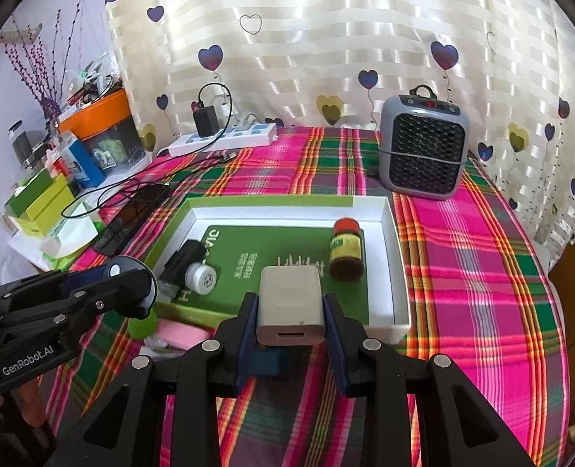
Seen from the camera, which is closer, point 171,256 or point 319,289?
point 319,289

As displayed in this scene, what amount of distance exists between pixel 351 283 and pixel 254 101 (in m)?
0.471

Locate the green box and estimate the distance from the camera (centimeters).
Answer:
[400, 290], 17.0 centimeters

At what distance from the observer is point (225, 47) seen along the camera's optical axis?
1.282 feet

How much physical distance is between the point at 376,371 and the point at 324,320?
0.138 feet

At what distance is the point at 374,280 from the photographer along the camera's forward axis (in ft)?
0.675

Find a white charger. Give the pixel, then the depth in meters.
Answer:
(290,307), 0.107 meters

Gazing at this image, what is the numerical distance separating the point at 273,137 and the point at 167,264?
355mm

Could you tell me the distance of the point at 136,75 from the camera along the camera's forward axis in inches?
15.11

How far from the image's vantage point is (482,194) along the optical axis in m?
0.284

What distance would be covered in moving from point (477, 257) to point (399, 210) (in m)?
0.114

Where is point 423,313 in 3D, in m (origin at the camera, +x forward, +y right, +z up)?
(0.174, 0.118, -0.069)

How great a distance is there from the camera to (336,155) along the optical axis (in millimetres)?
396

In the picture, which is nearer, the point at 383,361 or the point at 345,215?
the point at 383,361

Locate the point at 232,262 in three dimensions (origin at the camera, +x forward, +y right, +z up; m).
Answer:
(0.240, -0.057, -0.030)

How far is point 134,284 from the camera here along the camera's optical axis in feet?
0.407

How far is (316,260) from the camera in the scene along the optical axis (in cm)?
23.0

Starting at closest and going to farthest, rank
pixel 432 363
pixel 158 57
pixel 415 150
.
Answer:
pixel 432 363 → pixel 415 150 → pixel 158 57

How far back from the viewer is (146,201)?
0.345 metres
